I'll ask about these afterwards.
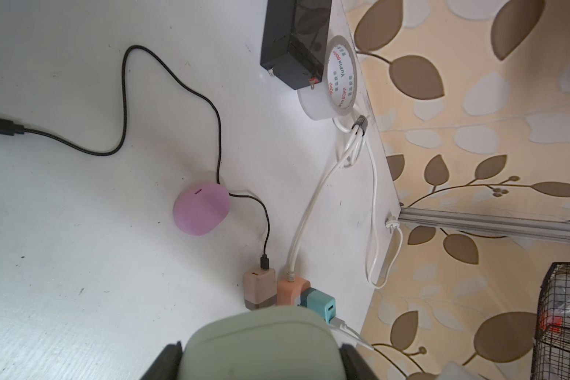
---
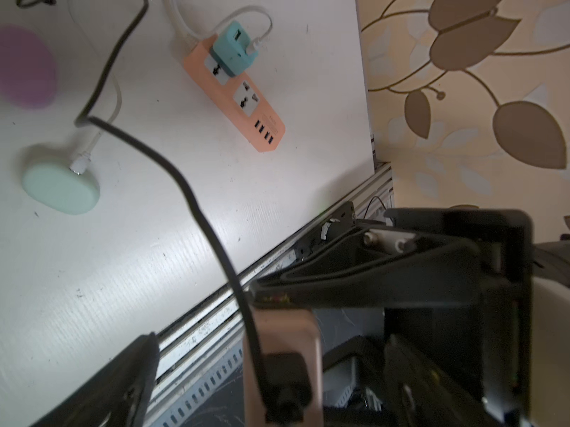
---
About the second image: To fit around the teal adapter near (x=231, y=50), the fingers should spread 4.9 centimetres.
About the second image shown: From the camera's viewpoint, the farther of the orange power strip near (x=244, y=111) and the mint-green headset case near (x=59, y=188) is the orange power strip.
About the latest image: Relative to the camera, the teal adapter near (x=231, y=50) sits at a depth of 26.7 centimetres.
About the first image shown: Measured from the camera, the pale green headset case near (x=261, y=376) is 7.0 centimetres away.
